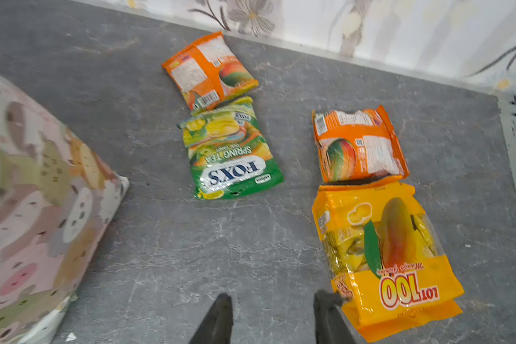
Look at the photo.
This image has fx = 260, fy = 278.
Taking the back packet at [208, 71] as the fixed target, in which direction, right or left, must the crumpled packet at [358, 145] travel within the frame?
Left
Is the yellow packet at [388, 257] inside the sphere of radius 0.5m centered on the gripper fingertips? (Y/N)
Y
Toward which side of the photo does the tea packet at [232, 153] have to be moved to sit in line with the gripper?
Right
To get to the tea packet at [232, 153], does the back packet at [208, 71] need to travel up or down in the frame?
Down
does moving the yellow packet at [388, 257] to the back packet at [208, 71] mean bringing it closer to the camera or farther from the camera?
Farther
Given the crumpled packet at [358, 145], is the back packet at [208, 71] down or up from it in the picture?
Up
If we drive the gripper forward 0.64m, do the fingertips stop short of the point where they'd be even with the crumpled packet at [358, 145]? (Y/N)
N
